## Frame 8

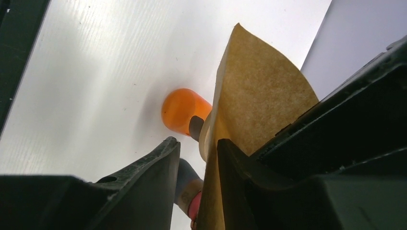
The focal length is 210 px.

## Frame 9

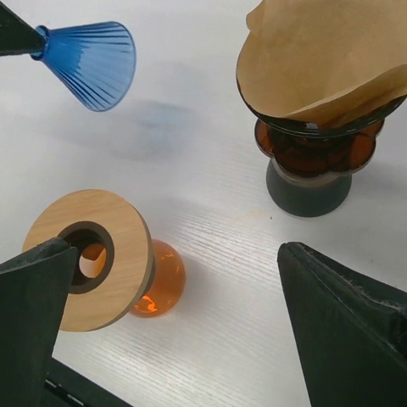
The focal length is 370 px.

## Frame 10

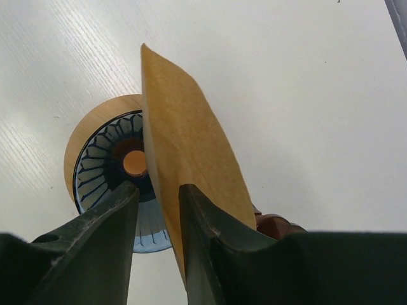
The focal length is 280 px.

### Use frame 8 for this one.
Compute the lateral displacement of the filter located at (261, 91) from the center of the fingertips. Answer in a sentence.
The off-center distance of the filter located at (261, 91) from the gripper centerline is 1.5 in right.

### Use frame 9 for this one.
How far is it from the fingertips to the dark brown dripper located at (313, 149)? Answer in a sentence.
The distance from the fingertips to the dark brown dripper located at (313, 149) is 6.6 in.

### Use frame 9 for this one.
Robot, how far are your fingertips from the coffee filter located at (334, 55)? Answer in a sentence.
The distance separating the coffee filter located at (334, 55) from the fingertips is 7.5 in.

